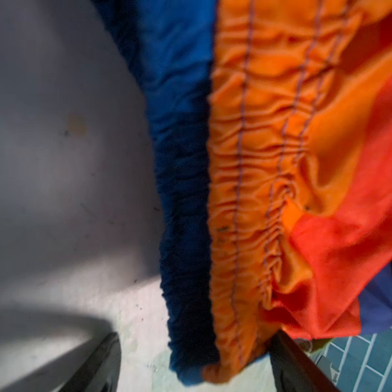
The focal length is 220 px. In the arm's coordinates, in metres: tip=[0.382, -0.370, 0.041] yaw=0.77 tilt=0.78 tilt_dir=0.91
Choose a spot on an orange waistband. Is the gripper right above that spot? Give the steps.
Orange waistband: pixel (246, 170)
Spot straight below the gripper: (194, 338)
Offset right in the image ≈ 0.005 m
Offset up in the image ≈ 0.069 m
Image right, in the arm's axes = (cos(yaw), sin(yaw)) = (cos(0.77), sin(0.77)) = (0.718, 0.696)
Image up, in the arm's axes = (-sin(yaw), cos(yaw)) = (-0.696, 0.718)
Move = offset right × image right + offset up × image up = 0.005 × (0.718, 0.696) + 0.069 × (-0.696, 0.718) = (-0.044, 0.053) m
Target = tip + move = (0.382, -0.370) + (-0.044, 0.053) = (0.338, -0.317) m
Length of the move = √((-0.044)² + 0.053²) = 0.069 m
Lined up (within 0.02 m)? 0.069 ≥ 0.02, so no
